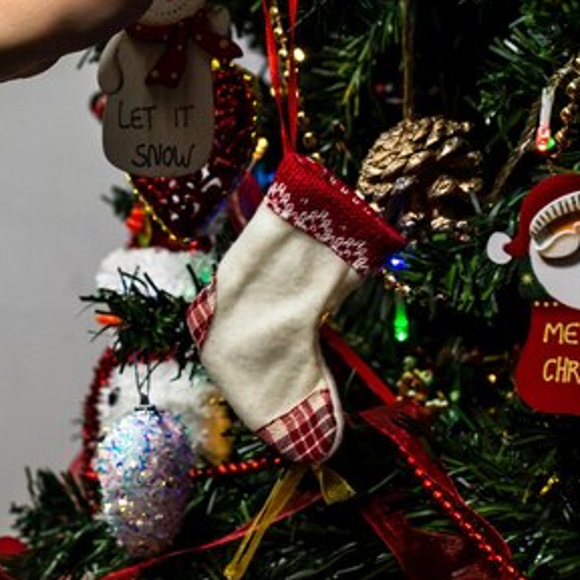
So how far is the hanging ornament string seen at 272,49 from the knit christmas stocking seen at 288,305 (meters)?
about 0.128 meters
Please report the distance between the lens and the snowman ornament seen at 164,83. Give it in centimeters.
about 111.7 centimeters
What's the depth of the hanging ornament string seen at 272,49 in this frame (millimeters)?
about 1070 millimeters
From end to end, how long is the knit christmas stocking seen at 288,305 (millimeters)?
about 139 millimeters
